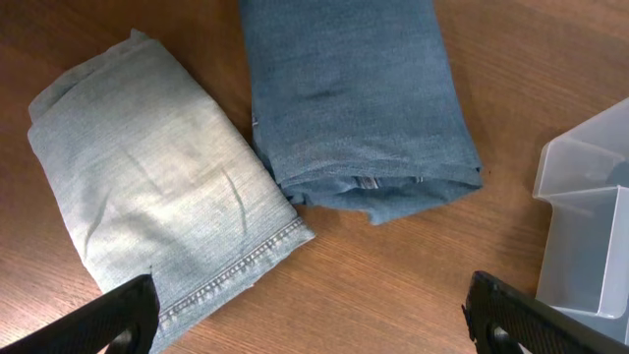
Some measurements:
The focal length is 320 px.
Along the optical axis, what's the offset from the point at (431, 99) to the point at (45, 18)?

about 63 mm

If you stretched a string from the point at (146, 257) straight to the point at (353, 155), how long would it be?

about 183 mm

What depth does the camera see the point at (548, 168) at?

about 301 mm

